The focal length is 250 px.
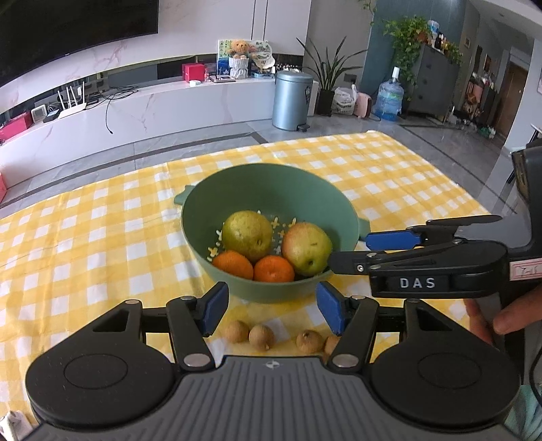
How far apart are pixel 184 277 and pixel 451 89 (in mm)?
4033

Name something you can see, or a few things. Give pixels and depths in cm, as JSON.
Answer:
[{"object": "yellow checked bench", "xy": [84, 237], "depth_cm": 31.5}]

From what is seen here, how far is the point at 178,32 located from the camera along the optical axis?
1.238 meters

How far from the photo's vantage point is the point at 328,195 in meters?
0.330

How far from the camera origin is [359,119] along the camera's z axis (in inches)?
82.93

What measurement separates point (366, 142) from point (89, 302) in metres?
0.721

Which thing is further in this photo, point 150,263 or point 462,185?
point 462,185

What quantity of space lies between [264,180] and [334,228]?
0.119 m

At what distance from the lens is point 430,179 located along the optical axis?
55.2 cm

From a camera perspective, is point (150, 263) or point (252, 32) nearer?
point (150, 263)

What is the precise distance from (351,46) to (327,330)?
2.550 metres

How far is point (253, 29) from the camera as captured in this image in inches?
57.55

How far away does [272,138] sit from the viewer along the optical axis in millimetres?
1554

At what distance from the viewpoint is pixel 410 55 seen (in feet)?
6.422

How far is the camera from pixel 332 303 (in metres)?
0.112

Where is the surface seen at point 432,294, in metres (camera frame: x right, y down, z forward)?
(0.092, 0.039, 0.121)

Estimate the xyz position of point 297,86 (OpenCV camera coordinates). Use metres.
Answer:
(0.165, -0.910, 1.455)

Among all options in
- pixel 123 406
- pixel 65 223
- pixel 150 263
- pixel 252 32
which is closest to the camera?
pixel 123 406
